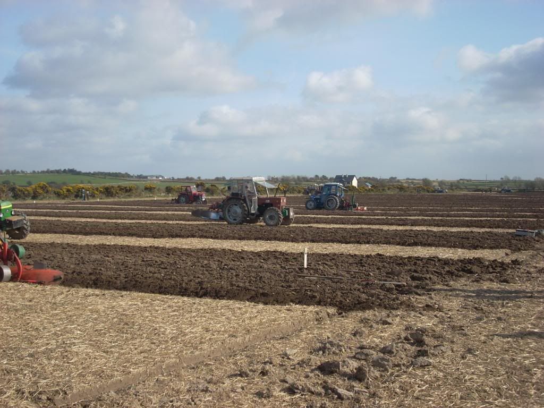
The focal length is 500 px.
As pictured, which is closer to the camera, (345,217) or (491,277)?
(491,277)

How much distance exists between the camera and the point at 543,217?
28219 mm

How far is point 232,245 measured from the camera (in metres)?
15.5

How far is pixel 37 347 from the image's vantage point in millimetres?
5938

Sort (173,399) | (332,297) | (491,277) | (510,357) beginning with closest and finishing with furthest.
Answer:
1. (173,399)
2. (510,357)
3. (332,297)
4. (491,277)

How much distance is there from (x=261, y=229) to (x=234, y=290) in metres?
10.2

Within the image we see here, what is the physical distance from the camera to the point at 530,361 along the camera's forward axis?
566cm

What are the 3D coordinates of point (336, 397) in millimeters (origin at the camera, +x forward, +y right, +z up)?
(4711, 601, -1818)

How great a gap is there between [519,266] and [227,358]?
8.92 metres

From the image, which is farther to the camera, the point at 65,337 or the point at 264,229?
the point at 264,229

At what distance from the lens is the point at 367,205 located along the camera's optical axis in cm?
3912

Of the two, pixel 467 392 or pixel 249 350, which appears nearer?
pixel 467 392

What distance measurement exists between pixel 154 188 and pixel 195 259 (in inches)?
1938

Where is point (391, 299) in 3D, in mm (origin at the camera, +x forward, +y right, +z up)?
(8461, 2020, -1617)

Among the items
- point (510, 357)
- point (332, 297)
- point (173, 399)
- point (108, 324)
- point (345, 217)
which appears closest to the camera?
point (173, 399)

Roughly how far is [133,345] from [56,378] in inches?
43.2

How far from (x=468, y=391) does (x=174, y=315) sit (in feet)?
13.6

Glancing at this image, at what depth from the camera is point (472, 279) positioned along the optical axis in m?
10.2

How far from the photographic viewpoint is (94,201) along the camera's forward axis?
46.9m

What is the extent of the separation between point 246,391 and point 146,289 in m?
4.70

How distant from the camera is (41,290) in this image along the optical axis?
898 centimetres

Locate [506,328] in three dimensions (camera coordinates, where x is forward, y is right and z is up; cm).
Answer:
(688, 322, -170)

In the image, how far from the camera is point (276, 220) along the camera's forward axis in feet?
65.8
